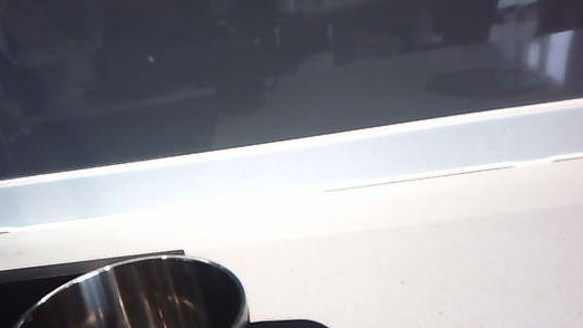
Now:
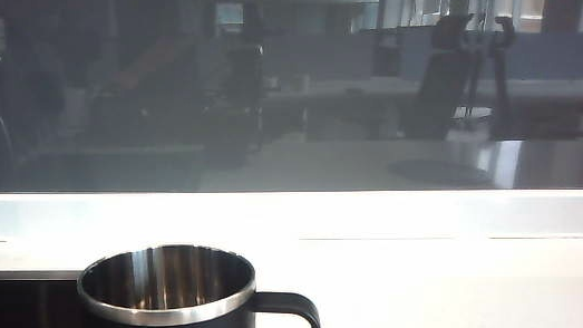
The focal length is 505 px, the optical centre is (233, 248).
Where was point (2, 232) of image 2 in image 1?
[2, 223]
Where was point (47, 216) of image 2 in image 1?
[45, 200]
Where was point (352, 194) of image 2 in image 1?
[385, 130]
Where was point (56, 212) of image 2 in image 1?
[54, 194]
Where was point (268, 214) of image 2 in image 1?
[288, 167]
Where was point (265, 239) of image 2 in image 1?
[288, 195]
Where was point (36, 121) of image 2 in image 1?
[14, 95]
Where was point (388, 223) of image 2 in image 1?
[431, 159]
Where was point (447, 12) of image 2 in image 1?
out of view
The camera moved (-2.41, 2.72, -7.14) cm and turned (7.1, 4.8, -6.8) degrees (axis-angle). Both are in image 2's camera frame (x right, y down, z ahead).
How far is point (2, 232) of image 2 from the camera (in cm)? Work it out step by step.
Match in image 1: (2, 223)
Lens distortion: small
Without the rotation = (2, 223) rotated by (-7.1, -4.8, 6.8) degrees = (-50, 255)
Disparity in x = -50 - 2 = -52 px
Pixels from centre = -50 - 233 = -283 px
Depth = (focal length * move right - pixels from centre * move ahead) / disparity = (505 * (-2.41) - (-283) * (-7.14)) / (-52) = (-1217.05 - 2020.62) / (-52) = -3237.67 / (-52) = 62.3 cm
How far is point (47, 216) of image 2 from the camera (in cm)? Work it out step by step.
Match in image 1: (45, 200)
Lens distortion: small
Without the rotation = (45, 200) rotated by (-7.1, -4.8, 6.8) degrees = (0, 237)
Disparity in x = 0 - 47 = -47 px
Pixels from centre = 0 - 233 = -233 px
Depth = (focal length * move right - pixels from centre * move ahead) / disparity = (505 * (-2.41) - (-233) * (-7.14)) / (-47) = (-1217.05 - 1663.62) / (-47) = -2880.67 / (-47) = 61.3 cm
